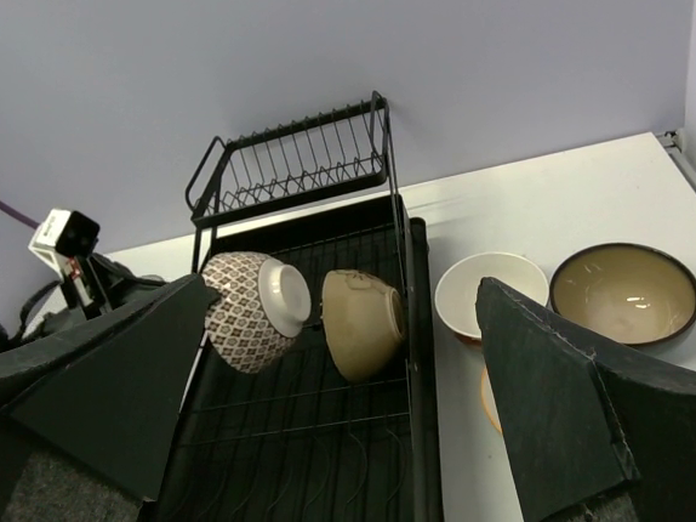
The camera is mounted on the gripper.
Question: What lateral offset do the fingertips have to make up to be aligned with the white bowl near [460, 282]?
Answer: Roughly 12.1 centimetres right.

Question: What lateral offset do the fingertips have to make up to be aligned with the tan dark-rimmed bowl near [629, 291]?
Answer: Roughly 27.6 centimetres right.

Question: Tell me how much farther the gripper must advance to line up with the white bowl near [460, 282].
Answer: Close to 21.6 centimetres.

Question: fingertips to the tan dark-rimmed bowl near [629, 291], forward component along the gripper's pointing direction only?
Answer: That'd be 17.3 centimetres.

